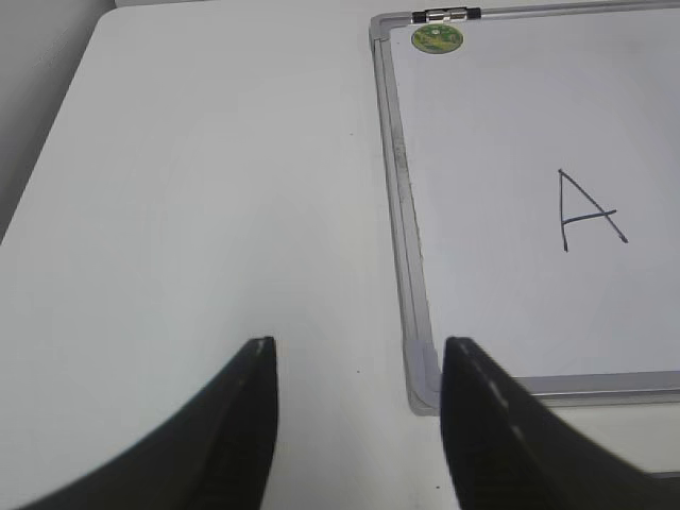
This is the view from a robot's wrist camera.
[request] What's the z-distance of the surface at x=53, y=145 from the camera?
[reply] It's 51.9 cm away.
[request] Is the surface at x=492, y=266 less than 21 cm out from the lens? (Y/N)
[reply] N.
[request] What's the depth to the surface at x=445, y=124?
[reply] 50.0 cm, roughly.
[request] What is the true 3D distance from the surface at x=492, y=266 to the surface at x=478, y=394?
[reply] About 32.3 cm apart.
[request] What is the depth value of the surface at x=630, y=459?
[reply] 31.8 cm or so.
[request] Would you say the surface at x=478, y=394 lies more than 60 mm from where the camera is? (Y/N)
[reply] Y.
